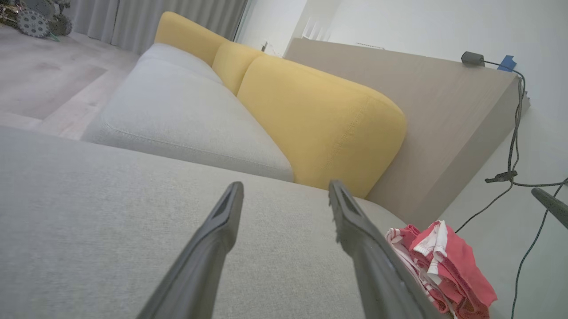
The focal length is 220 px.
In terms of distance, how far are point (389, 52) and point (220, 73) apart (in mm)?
1526

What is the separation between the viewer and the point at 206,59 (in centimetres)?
241.9

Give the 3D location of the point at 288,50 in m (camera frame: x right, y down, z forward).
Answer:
(0.038, -0.964, 1.741)

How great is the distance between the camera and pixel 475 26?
0.92 metres

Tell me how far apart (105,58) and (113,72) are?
0.43m

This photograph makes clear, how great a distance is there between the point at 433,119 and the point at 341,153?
367 millimetres

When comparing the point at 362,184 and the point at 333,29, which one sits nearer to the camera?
the point at 362,184

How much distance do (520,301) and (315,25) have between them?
77.09 inches

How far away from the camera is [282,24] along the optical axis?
1921 millimetres

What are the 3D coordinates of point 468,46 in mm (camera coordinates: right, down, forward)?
(827, -554, 930)

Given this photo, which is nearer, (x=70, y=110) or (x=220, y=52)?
(x=70, y=110)

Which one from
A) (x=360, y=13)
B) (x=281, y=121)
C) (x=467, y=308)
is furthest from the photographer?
(x=360, y=13)

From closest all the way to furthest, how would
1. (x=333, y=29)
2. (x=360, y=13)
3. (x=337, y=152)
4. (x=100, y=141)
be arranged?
(x=100, y=141) < (x=337, y=152) < (x=360, y=13) < (x=333, y=29)

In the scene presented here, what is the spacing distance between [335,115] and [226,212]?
676 millimetres

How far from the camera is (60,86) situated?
3.866 ft

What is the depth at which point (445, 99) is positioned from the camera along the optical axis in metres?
0.73

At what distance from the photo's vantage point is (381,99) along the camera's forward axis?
26.79 inches

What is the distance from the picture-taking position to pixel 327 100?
749mm

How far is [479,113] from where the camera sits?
640mm

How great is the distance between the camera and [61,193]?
21.7 cm

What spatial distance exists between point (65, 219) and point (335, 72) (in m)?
1.29

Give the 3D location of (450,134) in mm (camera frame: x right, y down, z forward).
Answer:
(544, -115, 698)

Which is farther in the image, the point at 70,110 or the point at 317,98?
the point at 70,110
